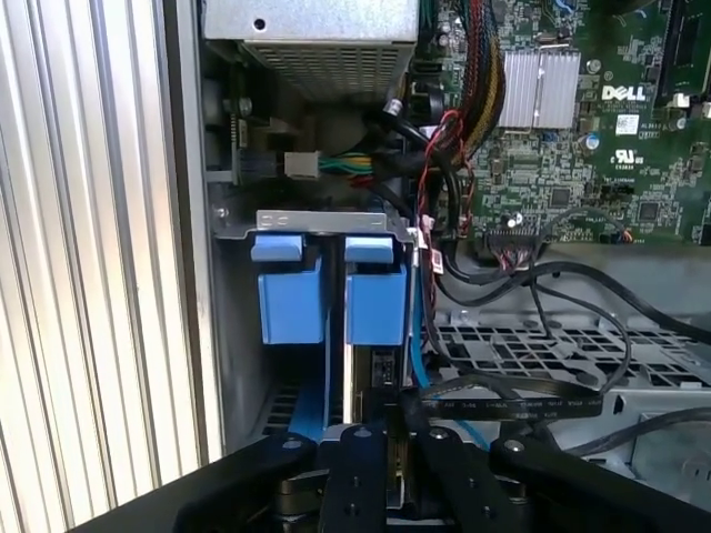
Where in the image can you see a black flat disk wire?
(506,408)

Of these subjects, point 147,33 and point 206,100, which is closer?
point 206,100

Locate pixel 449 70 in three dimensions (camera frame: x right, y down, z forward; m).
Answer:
(0.056, -0.119, 0.257)

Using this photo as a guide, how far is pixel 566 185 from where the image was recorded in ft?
0.91

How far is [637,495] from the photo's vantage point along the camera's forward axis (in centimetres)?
7.8

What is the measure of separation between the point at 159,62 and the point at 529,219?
263mm

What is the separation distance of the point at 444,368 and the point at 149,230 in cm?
22.3

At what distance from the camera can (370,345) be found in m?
0.16

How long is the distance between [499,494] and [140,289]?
0.31 metres

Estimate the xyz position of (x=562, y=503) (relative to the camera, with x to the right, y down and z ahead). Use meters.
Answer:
(0.040, 0.045, 0.084)

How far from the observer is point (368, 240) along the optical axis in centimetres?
14.8

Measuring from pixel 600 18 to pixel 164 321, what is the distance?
34.6 cm

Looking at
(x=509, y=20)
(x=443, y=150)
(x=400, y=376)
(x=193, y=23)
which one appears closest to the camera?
(x=193, y=23)

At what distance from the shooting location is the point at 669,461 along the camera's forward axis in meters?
0.20

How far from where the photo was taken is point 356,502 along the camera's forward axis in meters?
0.08

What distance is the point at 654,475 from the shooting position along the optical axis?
21.6 centimetres

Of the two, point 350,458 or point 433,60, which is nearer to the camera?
point 350,458

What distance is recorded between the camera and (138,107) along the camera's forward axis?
293 mm
